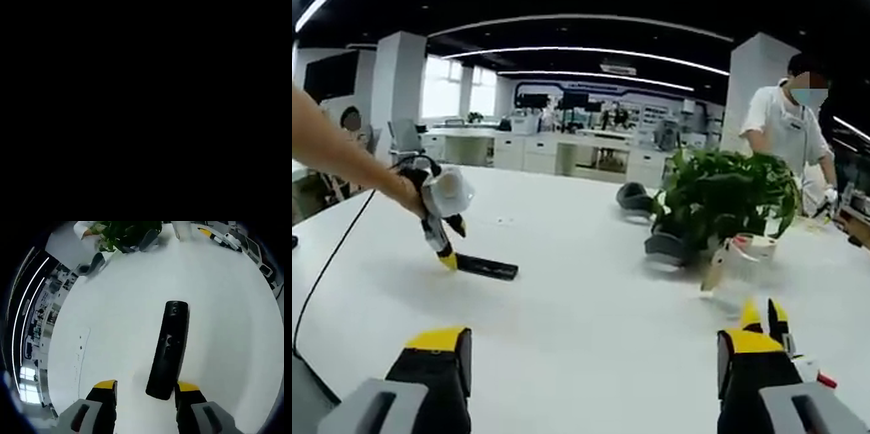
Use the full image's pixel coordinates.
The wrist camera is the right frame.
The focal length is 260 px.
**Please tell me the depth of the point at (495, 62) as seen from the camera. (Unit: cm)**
about 417 cm

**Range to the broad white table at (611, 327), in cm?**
about 37 cm

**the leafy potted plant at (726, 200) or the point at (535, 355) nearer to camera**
the point at (535, 355)

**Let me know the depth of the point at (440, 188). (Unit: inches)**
about 14 in

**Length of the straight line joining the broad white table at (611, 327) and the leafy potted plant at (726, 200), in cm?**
about 35 cm

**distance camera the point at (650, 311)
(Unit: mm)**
about 413 mm

